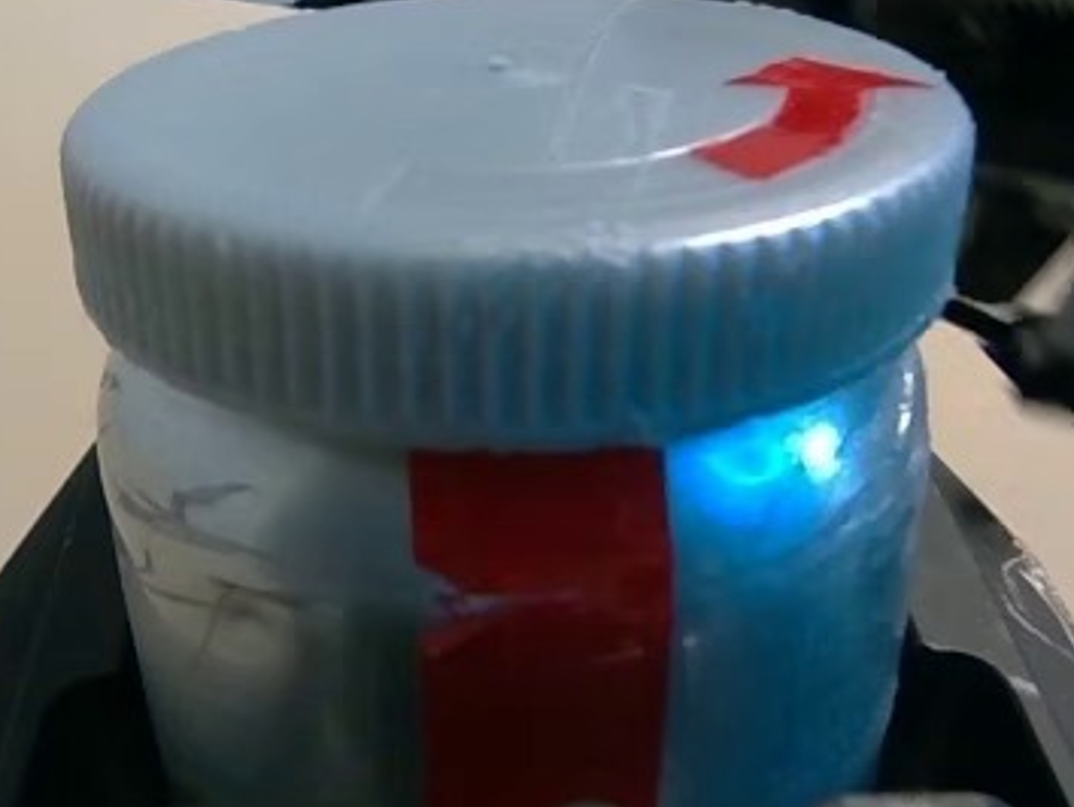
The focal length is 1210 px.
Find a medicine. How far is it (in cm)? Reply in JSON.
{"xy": [517, 307], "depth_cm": 6.0}
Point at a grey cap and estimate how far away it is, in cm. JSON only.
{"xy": [496, 216], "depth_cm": 6.2}
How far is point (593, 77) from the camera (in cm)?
8.3
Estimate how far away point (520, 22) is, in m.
0.10
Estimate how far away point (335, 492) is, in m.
0.07
